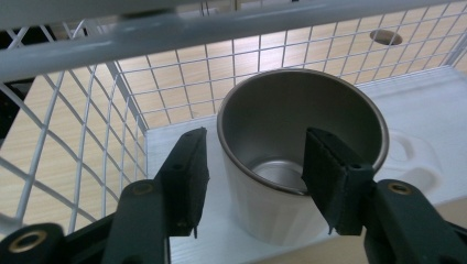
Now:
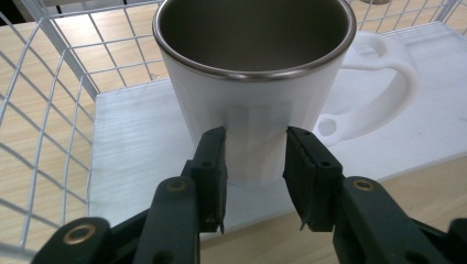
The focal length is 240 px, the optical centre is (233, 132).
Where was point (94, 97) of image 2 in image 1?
[144, 132]
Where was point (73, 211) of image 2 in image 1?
hidden
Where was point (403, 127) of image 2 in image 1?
[417, 167]
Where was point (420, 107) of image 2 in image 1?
[431, 149]
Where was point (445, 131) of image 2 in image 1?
[455, 173]
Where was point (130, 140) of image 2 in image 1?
hidden
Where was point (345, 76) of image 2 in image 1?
hidden
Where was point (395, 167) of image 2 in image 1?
hidden
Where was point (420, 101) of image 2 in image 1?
[431, 144]
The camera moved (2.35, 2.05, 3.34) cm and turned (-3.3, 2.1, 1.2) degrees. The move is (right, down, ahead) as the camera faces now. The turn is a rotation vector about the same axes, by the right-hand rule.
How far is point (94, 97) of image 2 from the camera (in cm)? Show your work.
Match in image 1: (144, 132)
Lens distortion: small
With the camera's turn undone = (144, 132) rotated by (3.3, -2.1, -1.2) degrees = (134, 120)
Shift in x = 134 - 94 = 40 px
Pixels from centre = 134 - 233 = -99 px
Depth = (focal length * move right - pixels from centre * move ahead) / shift = (240 * 2.35 - (-99) * 3.34) / 40 = (564 - (-330.66)) / 40 = 894.66 / 40 = 22.4 cm
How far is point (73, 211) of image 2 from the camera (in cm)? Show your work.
Match in image 1: hidden, so can't triangulate
Estimated depth: about 17.3 cm
